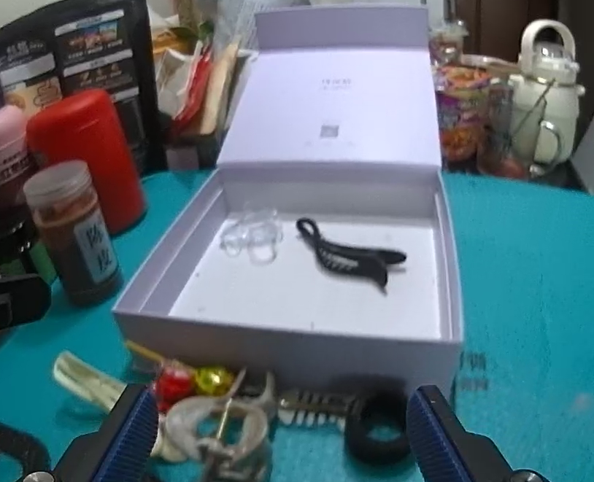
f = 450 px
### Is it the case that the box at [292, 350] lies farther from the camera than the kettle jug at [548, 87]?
no

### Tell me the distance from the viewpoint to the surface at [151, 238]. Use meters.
0.453m

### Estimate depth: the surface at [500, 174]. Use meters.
0.510m

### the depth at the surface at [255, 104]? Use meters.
0.495m

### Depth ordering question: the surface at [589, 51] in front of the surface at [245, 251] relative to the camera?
no

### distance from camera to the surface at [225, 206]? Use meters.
0.459m

